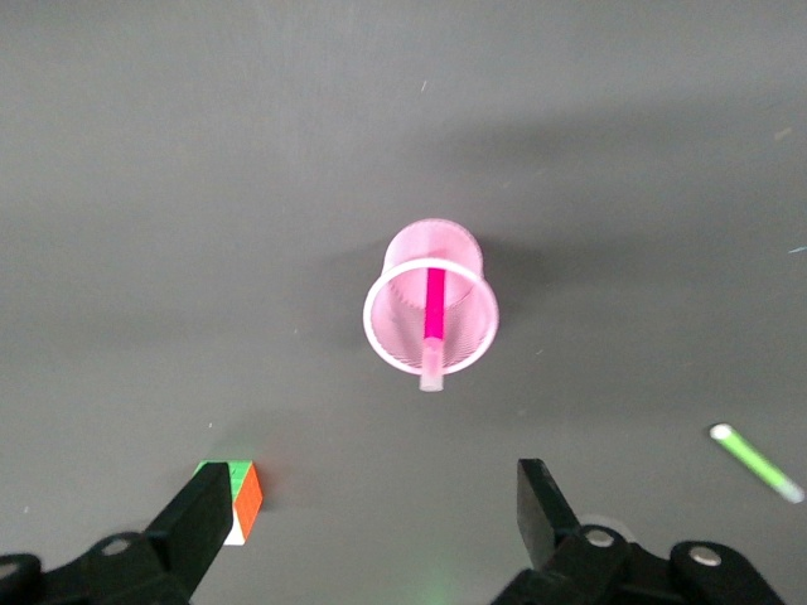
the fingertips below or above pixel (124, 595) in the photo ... above
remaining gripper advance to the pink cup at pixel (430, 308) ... 21.4 cm
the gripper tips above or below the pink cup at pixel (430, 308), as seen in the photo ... below
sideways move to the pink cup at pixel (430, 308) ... right 2.8 cm
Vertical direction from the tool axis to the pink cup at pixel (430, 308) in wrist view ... up
